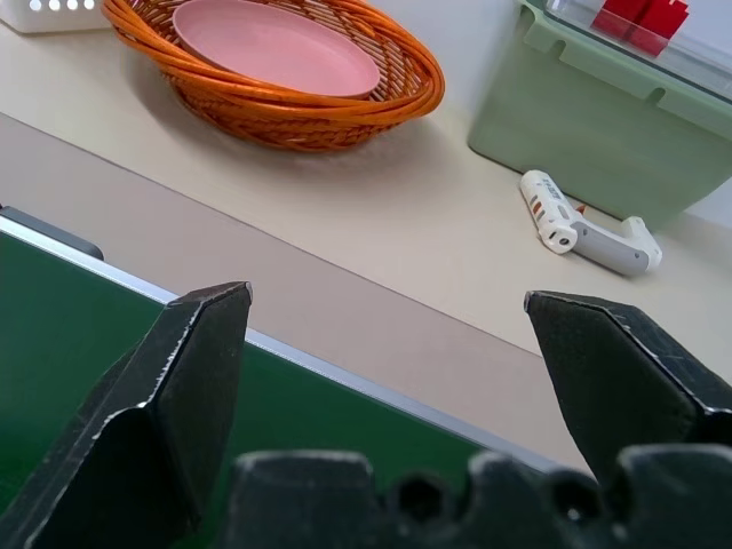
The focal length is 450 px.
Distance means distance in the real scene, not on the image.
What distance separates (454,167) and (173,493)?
42.6 cm

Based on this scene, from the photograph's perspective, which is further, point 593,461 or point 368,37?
point 368,37

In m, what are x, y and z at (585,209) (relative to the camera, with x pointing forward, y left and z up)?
(0.447, -0.223, 0.063)

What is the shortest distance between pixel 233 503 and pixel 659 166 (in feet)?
1.557

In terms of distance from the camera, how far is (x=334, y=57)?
1.375 ft

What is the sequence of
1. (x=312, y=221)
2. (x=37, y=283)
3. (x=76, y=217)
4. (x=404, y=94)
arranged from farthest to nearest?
(x=404, y=94)
(x=312, y=221)
(x=76, y=217)
(x=37, y=283)

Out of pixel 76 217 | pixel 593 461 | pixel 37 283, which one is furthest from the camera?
pixel 76 217

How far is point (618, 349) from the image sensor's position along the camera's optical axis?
0.071 metres

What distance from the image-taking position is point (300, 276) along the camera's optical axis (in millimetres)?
261

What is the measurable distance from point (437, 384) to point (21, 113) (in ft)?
0.985

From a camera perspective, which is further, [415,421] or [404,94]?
[404,94]

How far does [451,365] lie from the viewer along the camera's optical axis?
0.252 m

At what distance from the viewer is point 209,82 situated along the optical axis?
0.834 feet

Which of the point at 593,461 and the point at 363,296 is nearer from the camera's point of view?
the point at 593,461

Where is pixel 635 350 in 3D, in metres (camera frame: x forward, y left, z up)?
(0.068, -0.042, -0.012)

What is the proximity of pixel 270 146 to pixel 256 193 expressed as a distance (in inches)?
2.07

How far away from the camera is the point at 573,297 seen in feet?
0.288

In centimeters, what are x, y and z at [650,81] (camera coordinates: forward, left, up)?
(36.2, -23.4, 15.5)

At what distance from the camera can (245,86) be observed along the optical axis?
25.6 cm

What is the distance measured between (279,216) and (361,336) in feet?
0.331

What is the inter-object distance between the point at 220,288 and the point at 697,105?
430 mm

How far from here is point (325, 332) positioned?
238mm

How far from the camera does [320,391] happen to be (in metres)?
0.117
